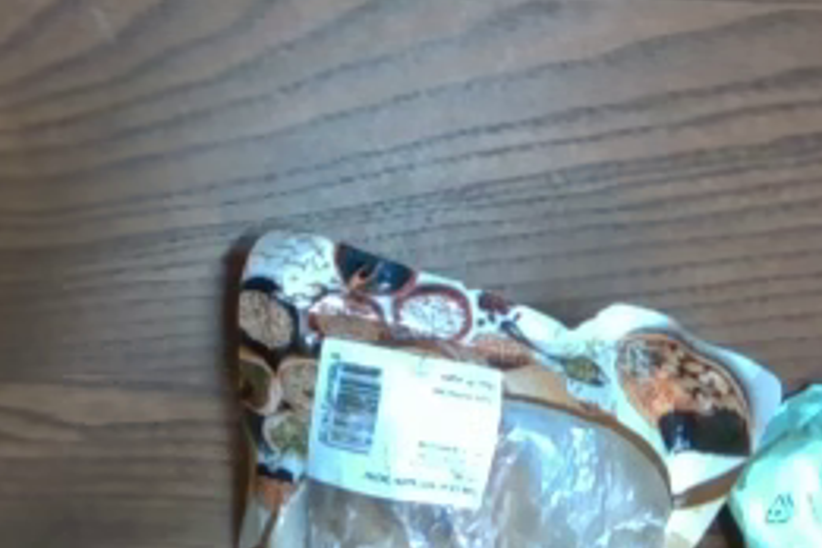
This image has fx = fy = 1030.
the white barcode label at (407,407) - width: 4.8 cm
